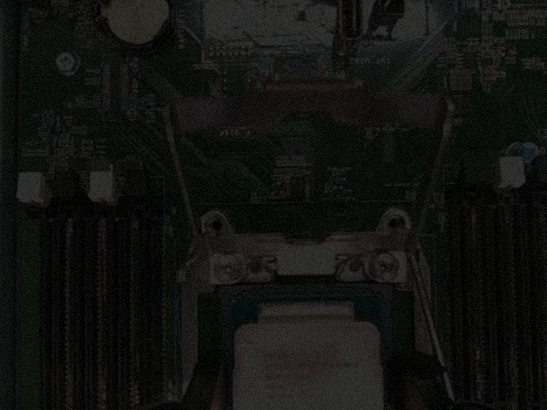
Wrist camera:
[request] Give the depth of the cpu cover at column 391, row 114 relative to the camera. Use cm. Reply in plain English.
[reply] From the viewpoint of this photo, the cpu cover at column 391, row 114 is 16.3 cm away.
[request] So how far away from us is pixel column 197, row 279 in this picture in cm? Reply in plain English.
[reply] The distance from the camera to pixel column 197, row 279 is 16.3 cm.
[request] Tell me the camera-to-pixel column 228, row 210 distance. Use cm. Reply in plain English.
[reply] The distance from the camera to pixel column 228, row 210 is 16.5 cm.
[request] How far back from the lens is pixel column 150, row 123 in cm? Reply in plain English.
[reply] The range from the camera to pixel column 150, row 123 is 16.6 cm.
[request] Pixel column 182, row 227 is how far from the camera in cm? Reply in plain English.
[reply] Pixel column 182, row 227 sits 16.6 cm from the camera.
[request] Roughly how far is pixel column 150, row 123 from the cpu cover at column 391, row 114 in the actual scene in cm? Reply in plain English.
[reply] The direct distance between pixel column 150, row 123 and the cpu cover at column 391, row 114 works out to 7.5 cm.
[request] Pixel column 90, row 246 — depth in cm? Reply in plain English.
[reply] The camera is separated from pixel column 90, row 246 by 16.3 cm.
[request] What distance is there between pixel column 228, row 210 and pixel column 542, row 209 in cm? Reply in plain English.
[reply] Going straight from pixel column 228, row 210 to pixel column 542, row 209 covers 9.5 cm.
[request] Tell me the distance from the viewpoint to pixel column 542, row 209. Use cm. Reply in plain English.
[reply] Measured from the camera, pixel column 542, row 209 is 15.7 cm away.
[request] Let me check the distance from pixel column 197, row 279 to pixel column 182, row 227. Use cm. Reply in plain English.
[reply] The segment joining pixel column 197, row 279 and pixel column 182, row 227 has a length of 1.7 cm.
